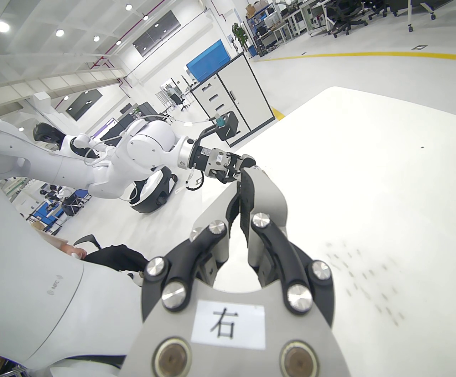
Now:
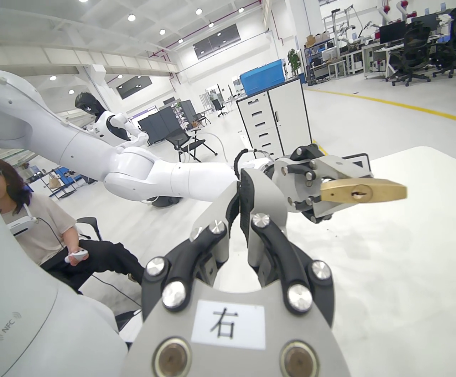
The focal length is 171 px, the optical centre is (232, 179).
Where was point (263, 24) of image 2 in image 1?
[199, 3]
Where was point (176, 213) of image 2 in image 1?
[167, 212]
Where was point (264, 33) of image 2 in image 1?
[203, 13]
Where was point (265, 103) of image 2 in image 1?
[219, 85]
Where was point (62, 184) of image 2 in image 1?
[45, 225]
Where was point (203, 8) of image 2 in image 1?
[132, 2]
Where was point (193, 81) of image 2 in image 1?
[145, 81]
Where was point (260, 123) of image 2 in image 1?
[220, 106]
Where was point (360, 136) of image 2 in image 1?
[313, 93]
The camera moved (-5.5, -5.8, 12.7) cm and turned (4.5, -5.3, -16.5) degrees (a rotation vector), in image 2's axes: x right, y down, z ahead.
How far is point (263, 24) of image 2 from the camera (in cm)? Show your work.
Same point in image 1: (199, 3)
Lens distortion: too large to triangulate
Depth by eye ≈ 571.4 cm
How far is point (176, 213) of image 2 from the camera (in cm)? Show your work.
Same point in image 1: (167, 212)
Lens distortion: small
Corrected for the turn = (167, 212) rotated by (-4.5, 5.3, 16.5) degrees = (175, 207)
Shift in y = 207 - 213 = -6 px, too small to triangulate
Depth by eye ≈ 216.1 cm
